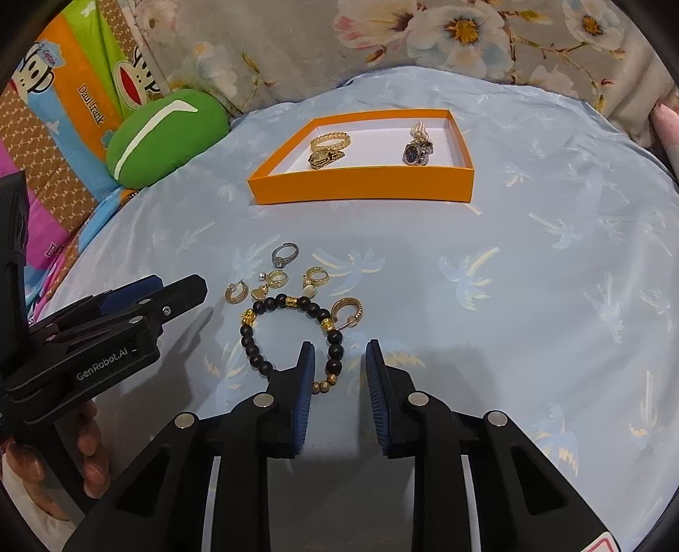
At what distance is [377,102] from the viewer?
0.390 m

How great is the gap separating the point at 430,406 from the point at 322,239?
0.486 feet

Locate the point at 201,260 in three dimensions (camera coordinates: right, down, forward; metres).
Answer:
(-0.127, -0.022, 0.215)

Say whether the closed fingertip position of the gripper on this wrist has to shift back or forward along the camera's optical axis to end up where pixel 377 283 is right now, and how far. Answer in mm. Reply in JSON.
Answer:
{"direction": "forward", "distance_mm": 28}

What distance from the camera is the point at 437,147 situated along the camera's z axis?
0.878 ft

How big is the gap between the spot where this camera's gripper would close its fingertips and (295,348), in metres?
0.028

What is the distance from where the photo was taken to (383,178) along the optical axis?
0.198 m

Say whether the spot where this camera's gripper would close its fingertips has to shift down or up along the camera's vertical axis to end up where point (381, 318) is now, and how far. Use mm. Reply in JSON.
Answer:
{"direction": "up", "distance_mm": 19}

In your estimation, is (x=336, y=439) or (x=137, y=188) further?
(x=137, y=188)

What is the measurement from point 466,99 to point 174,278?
19.36 inches

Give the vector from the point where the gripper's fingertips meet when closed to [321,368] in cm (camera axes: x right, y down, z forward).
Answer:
(-1.1, 0.6, 0.0)

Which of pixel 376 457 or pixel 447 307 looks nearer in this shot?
pixel 376 457

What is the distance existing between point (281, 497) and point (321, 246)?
0.161m

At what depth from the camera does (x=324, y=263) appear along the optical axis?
0.178 meters

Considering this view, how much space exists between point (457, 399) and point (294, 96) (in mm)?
669

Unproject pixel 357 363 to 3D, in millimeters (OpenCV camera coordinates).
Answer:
(8, 39, 128)

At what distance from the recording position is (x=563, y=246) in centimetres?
14.1

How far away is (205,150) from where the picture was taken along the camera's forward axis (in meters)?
0.510

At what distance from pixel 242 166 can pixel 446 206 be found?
30.5cm

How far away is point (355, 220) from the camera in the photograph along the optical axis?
203mm

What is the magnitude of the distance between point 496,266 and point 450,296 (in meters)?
0.041

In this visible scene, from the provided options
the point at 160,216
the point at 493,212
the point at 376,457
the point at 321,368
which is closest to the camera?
the point at 376,457

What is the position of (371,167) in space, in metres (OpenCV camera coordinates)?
(0.024, -0.093, 0.193)

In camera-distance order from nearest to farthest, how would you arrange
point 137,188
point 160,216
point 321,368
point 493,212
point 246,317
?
point 321,368 → point 246,317 → point 493,212 → point 160,216 → point 137,188

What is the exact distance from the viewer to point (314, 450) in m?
0.102

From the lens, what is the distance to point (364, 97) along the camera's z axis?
40.8 cm

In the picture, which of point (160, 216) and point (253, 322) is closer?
point (253, 322)
